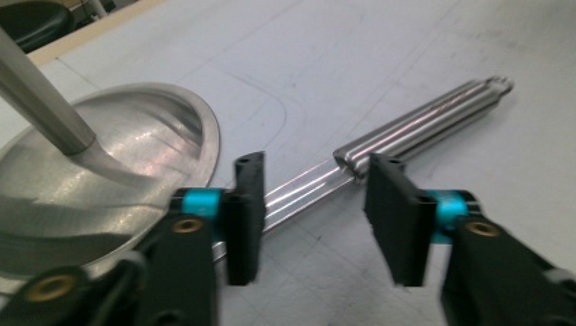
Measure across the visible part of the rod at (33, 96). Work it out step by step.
Real span ~ 1.8 cm
Edge pixels: (19, 110), (49, 83)
Span in pixels = sqrt((49 - 19)**2 + (110 - 83)**2) = 40 px
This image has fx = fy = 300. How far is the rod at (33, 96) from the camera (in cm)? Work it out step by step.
Distance from the camera = focal length * real span / span in pixels = 300 * 1.8 / 40 = 13.5 cm
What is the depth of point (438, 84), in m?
0.190
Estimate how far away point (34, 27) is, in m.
0.786
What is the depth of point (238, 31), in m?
0.257
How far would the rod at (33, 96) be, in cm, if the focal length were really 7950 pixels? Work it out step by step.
Distance from the camera = focal length * real span / span in pixels = 7950 * 1.8 / 40 = 357.8 cm
